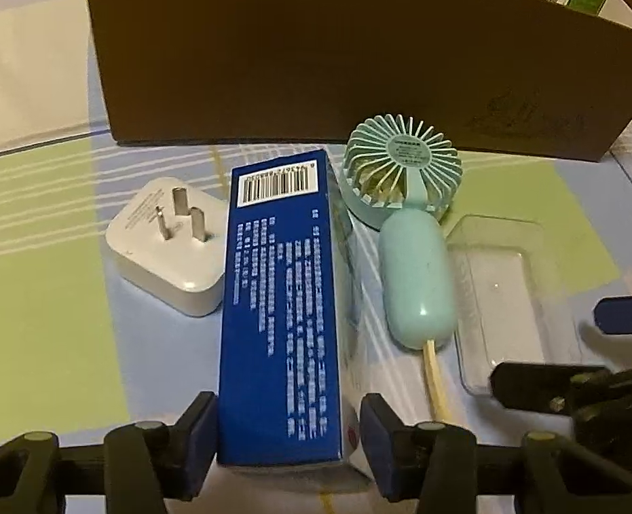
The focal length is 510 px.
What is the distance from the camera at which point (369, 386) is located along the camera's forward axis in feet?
0.729

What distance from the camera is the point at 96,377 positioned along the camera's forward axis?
20.3cm

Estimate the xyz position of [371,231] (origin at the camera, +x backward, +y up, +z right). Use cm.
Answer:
(-26.7, 1.4, 2.9)

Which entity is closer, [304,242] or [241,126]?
[304,242]

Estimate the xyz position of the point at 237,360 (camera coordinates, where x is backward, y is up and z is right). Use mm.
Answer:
(-151, -32, -24)

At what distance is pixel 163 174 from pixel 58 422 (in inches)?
5.63

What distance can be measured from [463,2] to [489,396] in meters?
0.190

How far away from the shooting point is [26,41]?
12.23 inches

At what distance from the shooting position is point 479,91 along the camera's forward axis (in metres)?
0.269

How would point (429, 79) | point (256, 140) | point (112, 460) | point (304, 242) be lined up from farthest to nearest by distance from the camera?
1. point (256, 140)
2. point (429, 79)
3. point (304, 242)
4. point (112, 460)

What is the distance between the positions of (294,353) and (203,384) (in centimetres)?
8.1

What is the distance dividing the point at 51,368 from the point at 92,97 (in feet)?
0.585

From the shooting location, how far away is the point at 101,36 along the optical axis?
206 mm

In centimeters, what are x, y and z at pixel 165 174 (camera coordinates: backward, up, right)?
(-26.8, 4.6, -8.2)

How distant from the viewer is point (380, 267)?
0.242 meters

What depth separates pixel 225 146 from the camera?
0.932ft

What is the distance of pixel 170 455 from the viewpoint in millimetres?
99

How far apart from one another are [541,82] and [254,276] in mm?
212

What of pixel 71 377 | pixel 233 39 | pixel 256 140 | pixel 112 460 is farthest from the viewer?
pixel 256 140

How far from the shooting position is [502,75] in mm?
258

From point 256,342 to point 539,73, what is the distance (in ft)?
0.734

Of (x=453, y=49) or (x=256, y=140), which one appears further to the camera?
(x=256, y=140)

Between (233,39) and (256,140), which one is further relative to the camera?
(256,140)
